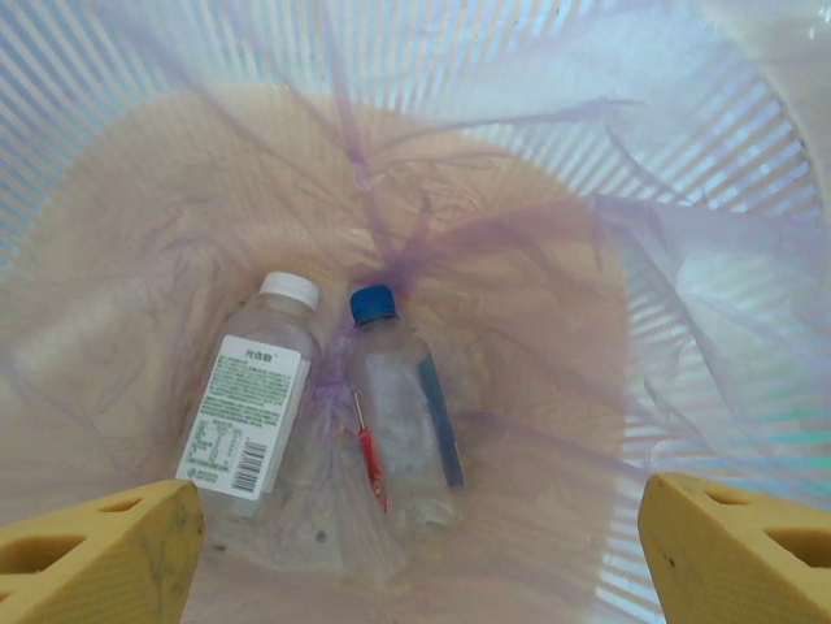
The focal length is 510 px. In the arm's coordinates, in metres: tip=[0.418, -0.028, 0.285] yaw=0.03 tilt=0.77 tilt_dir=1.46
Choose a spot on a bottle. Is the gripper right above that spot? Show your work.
Bottle: pixel (394, 380)
Where the gripper would land: (371, 486)
Gap right in the image ≈ 0.014 m
Gap up in the image ≈ 0.070 m
Image right, in the arm's axes = (cos(yaw), sin(yaw)) = (cos(0.03), sin(0.03)) = (1.000, 0.030)
Image up, in the arm's axes = (-sin(yaw), cos(yaw)) = (-0.030, 1.000)
Move = gap right × image right + gap up × image up = 0.014 × (1.000, 0.030) + 0.070 × (-0.030, 1.000) = (0.012, 0.070) m
Goal = tip + move = (0.418, -0.028) + (0.012, 0.070) = (0.430, 0.042) m
Length of the move = √(0.012² + 0.070²) = 0.071 m
Lined up (within 0.02 m)? 0.071 ≥ 0.02, so no
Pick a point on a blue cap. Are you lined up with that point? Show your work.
Blue cap: pixel (373, 302)
Where the gripper would land: (371, 486)
Gap right in the image ≈ -0.001 m
Gap up in the image ≈ 0.120 m
Image right, in the arm's axes = (cos(yaw), sin(yaw)) = (cos(0.03), sin(0.03)) = (1.000, 0.030)
Image up, in the arm's axes = (-sin(yaw), cos(yaw)) = (-0.030, 1.000)
Move = gap right × image right + gap up × image up = -0.001 × (1.000, 0.030) + 0.120 × (-0.030, 1.000) = (-0.005, 0.120) m
Goal = tip + move = (0.418, -0.028) + (-0.005, 0.120) = (0.413, 0.092) m
Length of the move = √((-0.005)² + 0.120²) = 0.120 m
Lined up (within 0.02 m)? 0.120 ≥ 0.02, so no
